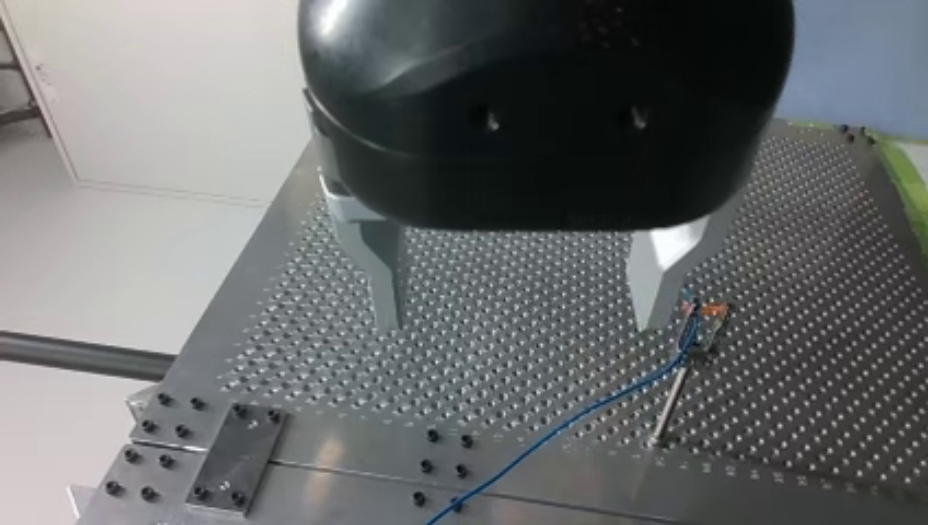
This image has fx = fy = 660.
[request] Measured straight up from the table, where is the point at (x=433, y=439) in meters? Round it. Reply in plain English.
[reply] It's 0.00 meters up.
